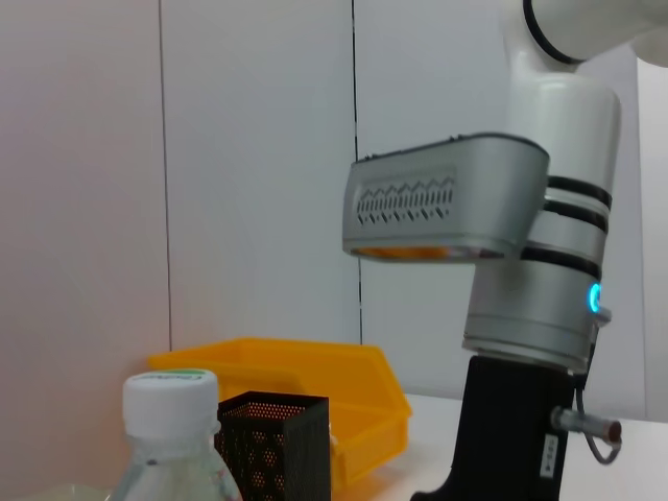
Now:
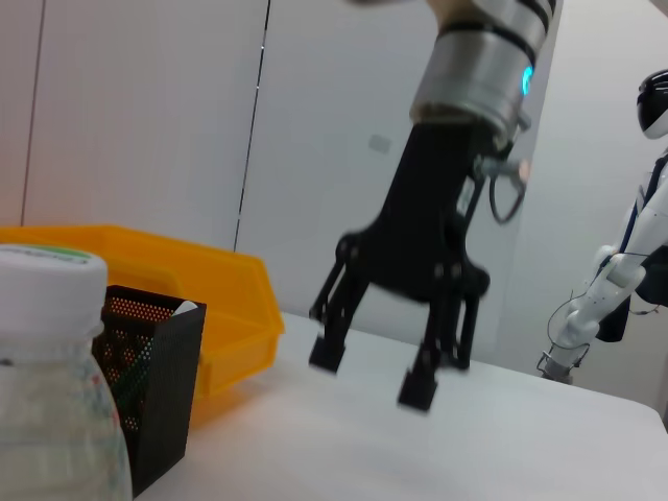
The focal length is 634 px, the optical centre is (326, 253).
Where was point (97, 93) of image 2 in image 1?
[217, 225]
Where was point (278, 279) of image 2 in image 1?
[406, 363]
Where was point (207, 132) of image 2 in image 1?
[316, 237]
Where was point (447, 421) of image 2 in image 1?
[597, 486]
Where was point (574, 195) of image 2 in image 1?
out of view
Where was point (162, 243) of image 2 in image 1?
[288, 346]
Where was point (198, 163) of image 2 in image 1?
[313, 267]
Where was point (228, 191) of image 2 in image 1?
[344, 287]
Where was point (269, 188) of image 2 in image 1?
[383, 277]
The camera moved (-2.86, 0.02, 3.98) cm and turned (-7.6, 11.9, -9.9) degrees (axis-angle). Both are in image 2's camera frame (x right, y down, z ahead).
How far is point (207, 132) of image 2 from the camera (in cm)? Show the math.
In image 1: (316, 237)
Lens distortion: small
With the camera's turn undone = (316, 237) rotated by (7.6, -11.9, 9.9) degrees = (192, 137)
Parallax in x = 192 - 207 = -15 px
Pixels from centre = 192 - 326 = -134 px
Depth = (focal length × move right - pixels from centre × move ahead) / parallax = (634 × (-2.86) - (-134) × 3.98) / (-15) = (-1813.24 - (-533.32)) / (-15) = -1279.92 / (-15) = 85.3 cm
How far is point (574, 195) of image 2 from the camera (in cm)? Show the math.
In image 1: out of view, so can't triangulate
Depth by eye ≈ 247.1 cm
